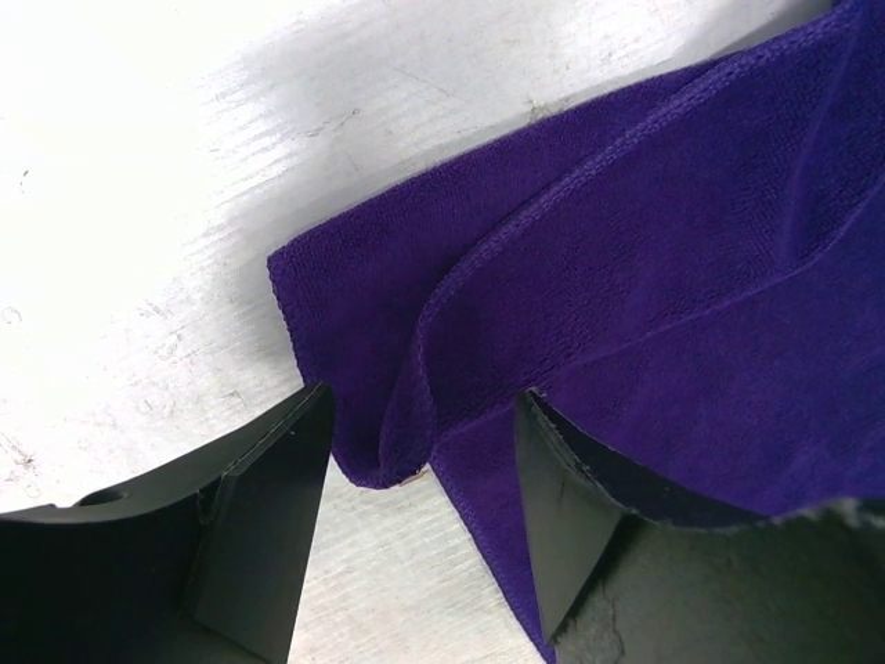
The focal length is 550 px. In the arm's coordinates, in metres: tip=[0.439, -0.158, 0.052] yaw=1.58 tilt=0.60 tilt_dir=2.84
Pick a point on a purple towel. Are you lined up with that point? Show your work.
Purple towel: at (658, 256)
Going straight down, the gripper lands at: (412, 378)
Offset right in the image: about 0.083 m
Offset up in the image: about 0.034 m
Image right, in the arm's axes = (cos(yaw), sin(yaw)) = (cos(1.58), sin(1.58)) = (-0.009, 1.000)
Image up, in the arm's axes = (-sin(yaw), cos(yaw)) = (-1.000, -0.009)
Move = offset right * image right + offset up * image up = 0.083 * (-0.009, 1.000) + 0.034 * (-1.000, -0.009) = (-0.035, 0.083) m
New position = tip + move = (0.439, -0.158) + (-0.035, 0.083) = (0.404, -0.075) m
Distance to move = sqrt((-0.035)^2 + 0.083^2) = 0.090 m
Lined up (within 0.02 m)? 0.090 >= 0.02, so no
